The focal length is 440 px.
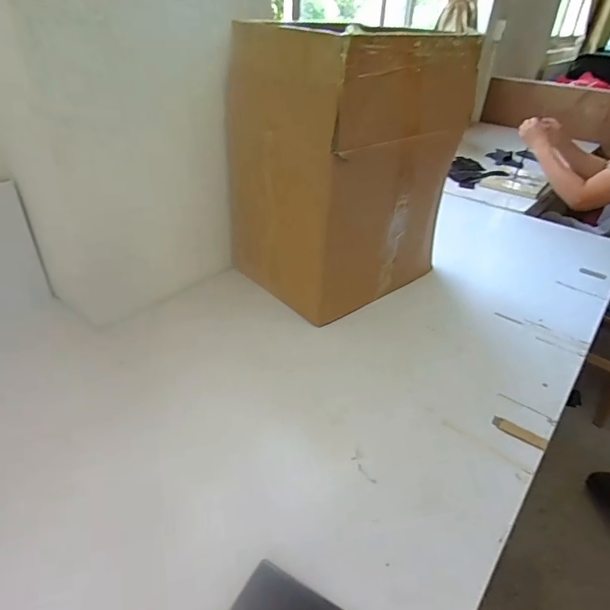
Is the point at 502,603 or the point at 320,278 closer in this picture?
the point at 320,278

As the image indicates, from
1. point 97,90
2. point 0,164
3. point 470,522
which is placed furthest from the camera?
point 0,164

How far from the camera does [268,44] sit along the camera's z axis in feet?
2.176

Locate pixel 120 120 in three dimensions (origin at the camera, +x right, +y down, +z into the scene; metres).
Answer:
(-0.302, -0.302, 0.716)

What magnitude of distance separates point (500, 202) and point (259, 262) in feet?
3.183

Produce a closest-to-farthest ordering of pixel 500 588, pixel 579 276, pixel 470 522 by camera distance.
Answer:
pixel 470 522, pixel 579 276, pixel 500 588

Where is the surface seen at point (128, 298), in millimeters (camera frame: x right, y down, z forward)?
(-334, -12, 826)

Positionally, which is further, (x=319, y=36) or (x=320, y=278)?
(x=320, y=278)

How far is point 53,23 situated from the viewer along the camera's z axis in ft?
1.891

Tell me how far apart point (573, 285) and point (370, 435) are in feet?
2.245

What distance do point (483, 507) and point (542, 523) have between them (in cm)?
100.2

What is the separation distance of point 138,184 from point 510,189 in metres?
1.267

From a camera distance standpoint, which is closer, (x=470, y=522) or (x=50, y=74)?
(x=470, y=522)

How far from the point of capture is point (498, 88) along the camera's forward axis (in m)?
2.312

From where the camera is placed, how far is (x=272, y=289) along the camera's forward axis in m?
0.912

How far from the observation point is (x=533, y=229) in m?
1.229

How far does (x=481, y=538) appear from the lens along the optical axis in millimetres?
523

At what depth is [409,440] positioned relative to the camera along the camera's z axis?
62.9 cm

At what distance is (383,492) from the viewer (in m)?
0.572

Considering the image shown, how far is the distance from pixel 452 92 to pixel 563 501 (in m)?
1.275

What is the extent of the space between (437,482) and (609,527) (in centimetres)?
109.5

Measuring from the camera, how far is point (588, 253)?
113.2cm

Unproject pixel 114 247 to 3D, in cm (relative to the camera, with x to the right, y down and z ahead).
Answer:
(-34.3, -10.4, 78.9)
